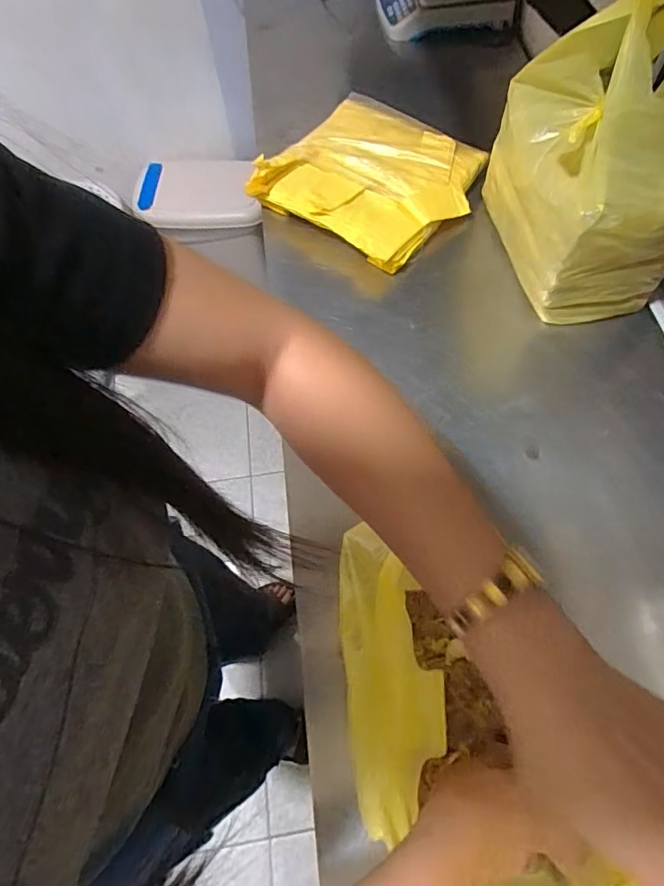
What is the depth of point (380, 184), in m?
0.694
